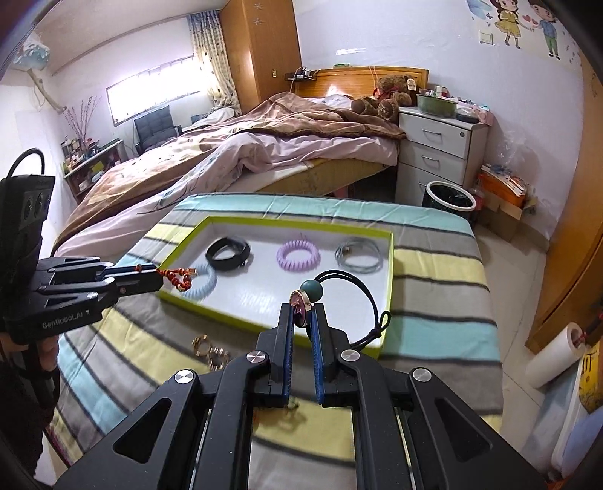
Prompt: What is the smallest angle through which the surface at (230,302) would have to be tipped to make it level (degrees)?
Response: 1

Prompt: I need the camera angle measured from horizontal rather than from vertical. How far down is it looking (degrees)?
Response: 40

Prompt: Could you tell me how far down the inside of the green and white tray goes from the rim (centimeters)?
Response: 2.8

